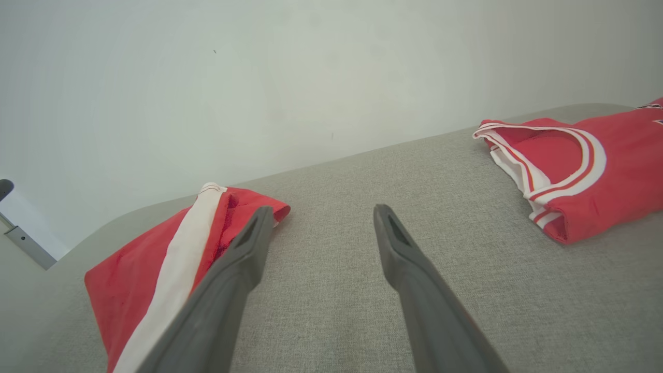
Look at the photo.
<question>What's the camera depth reading for the surface at 385,337 in millimeters? Roughly is fine. Return JSON.</question>
<answer>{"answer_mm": 173}</answer>
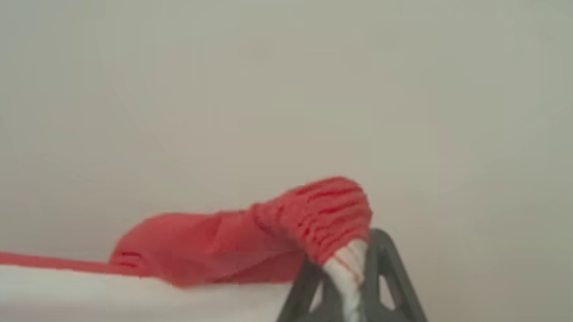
<question>What's the camera depth reading for the surface at 509,132 in millimeters? Roughly is fine. Return JSON.</question>
<answer>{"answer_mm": 219}</answer>
